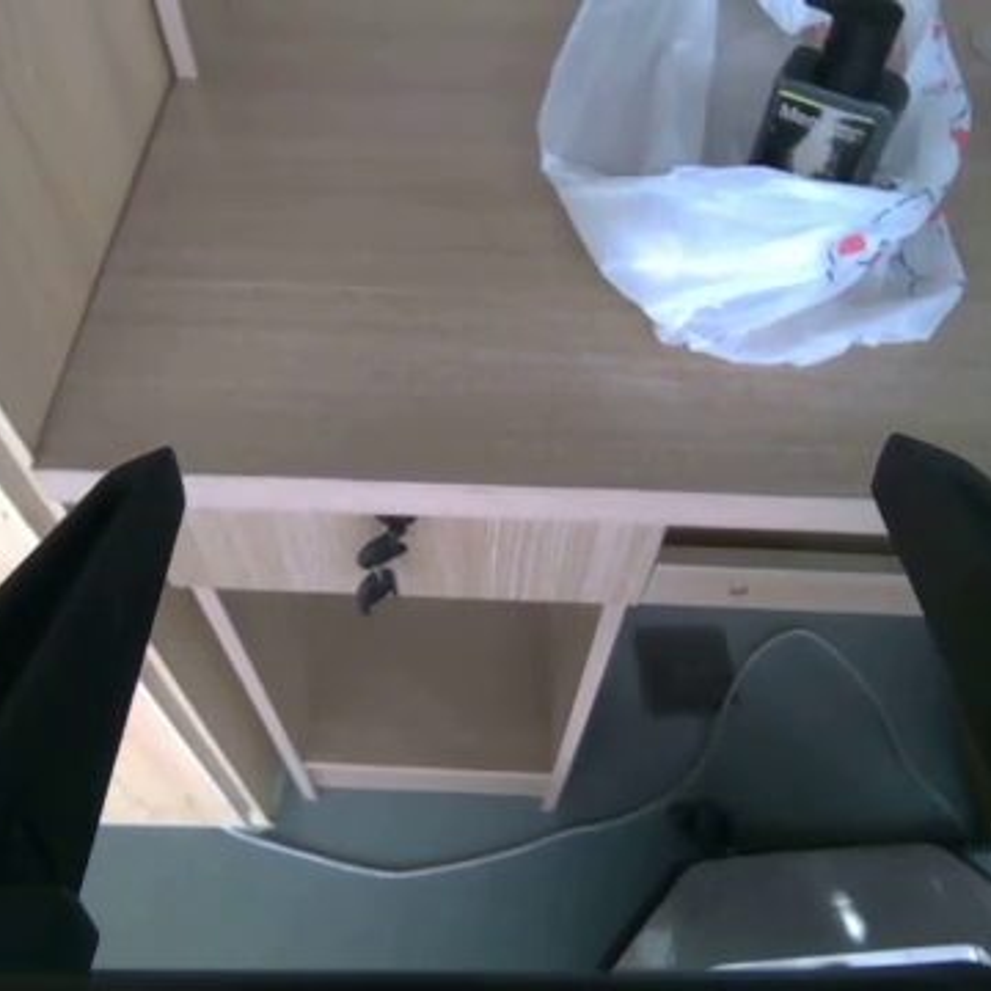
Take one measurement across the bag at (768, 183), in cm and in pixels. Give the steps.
Real size ≈ 20.7 cm
Edge pixels: (554, 183), (951, 183)
Size in the image = 951 − 554 = 397 px
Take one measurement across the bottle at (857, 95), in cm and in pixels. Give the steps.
Real size ≈ 6.2 cm
Edge pixels: (781, 67), (900, 111)
Size in the image = √((900 − 781)² + (111 − 67)²) = 127 px
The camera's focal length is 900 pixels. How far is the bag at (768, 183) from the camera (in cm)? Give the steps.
Depth = focal length × real size / size in the image = 900 × 20.7 / 397 = 46.9 cm
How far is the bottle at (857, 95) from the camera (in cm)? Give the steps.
Depth = focal length × real size / size in the image = 900 × 6.2 / 127 = 43.9 cm
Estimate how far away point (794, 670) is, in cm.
115.8
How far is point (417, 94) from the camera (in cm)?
61.5
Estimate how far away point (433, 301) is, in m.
0.51
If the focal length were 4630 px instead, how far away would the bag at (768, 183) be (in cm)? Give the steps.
Depth = focal length × real size / size in the image = 4630 × 20.7 / 397 = 241.4 cm
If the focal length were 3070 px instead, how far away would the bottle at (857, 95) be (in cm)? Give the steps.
Depth = focal length × real size / size in the image = 3070 × 6.2 / 127 = 149.9 cm
